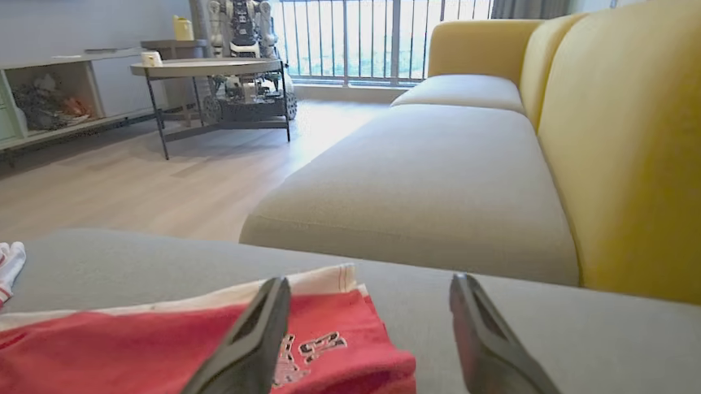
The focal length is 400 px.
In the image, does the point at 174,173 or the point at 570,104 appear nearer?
the point at 570,104

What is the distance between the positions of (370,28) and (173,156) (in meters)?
2.03

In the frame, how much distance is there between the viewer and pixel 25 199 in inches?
62.23

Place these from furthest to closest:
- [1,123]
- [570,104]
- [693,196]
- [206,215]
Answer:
[1,123], [206,215], [570,104], [693,196]

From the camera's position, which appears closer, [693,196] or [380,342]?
[380,342]

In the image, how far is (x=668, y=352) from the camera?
304mm

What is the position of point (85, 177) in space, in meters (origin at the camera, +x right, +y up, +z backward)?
(-1.157, 0.085, -1.788)

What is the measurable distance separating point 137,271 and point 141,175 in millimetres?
1567

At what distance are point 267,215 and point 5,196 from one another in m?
1.54

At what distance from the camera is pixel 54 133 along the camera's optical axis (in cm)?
197.3

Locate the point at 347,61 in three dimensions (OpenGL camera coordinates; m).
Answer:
(-0.018, 1.141, -3.463)

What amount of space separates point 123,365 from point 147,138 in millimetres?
2395

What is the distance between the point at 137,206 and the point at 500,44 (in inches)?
77.37

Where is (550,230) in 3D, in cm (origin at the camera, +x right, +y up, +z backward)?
(29.1, -4.8, -57.6)

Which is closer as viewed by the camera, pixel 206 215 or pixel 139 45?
pixel 206 215

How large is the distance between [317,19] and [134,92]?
1691 millimetres

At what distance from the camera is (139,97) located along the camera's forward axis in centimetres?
237.4

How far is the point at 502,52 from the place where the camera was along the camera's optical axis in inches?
87.68

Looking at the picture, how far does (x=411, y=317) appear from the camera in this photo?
34.7cm

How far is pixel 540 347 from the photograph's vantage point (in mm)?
311

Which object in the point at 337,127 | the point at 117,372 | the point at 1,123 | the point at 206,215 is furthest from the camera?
the point at 337,127

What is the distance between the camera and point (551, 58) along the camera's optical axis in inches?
52.81

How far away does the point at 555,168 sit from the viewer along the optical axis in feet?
2.85
